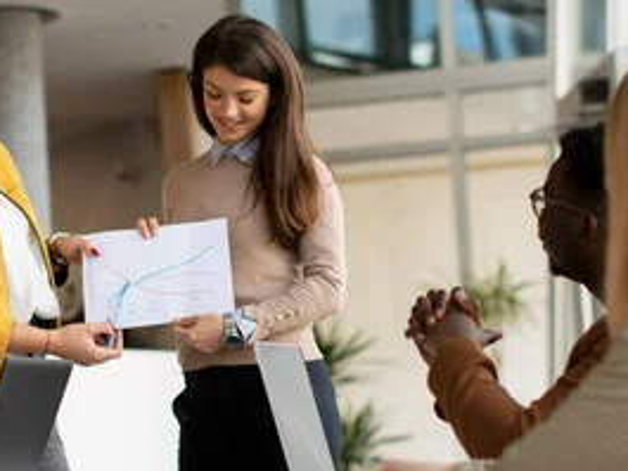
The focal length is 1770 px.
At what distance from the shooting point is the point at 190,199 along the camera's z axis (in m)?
3.49

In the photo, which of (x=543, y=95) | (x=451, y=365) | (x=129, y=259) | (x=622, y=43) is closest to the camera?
(x=451, y=365)

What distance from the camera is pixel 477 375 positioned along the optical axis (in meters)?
2.47

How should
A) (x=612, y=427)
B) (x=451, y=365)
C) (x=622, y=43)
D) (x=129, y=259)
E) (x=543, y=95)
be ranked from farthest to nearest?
(x=543, y=95) > (x=622, y=43) > (x=129, y=259) > (x=451, y=365) > (x=612, y=427)

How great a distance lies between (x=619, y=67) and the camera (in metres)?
9.47

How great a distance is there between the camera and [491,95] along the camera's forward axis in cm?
1205

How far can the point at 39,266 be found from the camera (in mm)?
3473

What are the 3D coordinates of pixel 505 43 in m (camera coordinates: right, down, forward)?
(1.28, -1.29, 11.94)

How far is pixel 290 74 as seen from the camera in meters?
3.43

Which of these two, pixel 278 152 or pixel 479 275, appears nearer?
pixel 278 152

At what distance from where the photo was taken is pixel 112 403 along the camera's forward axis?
852 cm

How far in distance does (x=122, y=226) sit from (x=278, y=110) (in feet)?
35.9

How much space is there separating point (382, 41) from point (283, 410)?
9.61 meters

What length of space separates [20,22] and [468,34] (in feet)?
10.3

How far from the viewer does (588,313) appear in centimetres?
1128

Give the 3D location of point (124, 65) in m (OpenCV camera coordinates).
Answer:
(-1.35, -1.22, 12.57)

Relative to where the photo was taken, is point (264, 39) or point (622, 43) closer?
point (264, 39)

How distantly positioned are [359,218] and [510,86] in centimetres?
138

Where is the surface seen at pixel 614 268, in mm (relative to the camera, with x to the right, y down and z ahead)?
(316, 35, 1881)

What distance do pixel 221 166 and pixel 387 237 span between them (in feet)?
28.9

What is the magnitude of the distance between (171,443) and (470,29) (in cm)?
402

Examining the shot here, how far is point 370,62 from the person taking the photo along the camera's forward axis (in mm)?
12130
